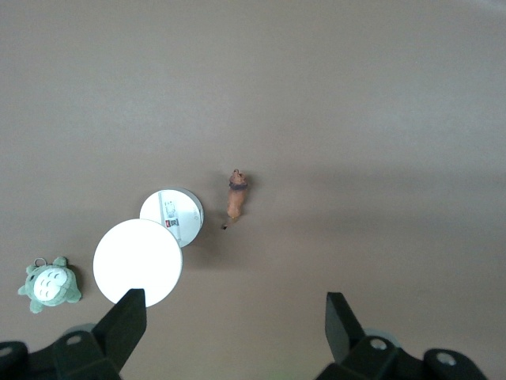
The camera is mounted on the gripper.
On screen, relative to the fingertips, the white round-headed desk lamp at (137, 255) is higher.
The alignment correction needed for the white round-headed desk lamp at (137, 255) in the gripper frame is 14.7 cm left and 4.2 cm down.
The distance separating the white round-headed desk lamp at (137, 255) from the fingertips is 28.6 cm.
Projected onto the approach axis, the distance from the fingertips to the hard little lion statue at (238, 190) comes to 38.7 cm.
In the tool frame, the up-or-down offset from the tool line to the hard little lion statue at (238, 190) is 3.4 cm up.
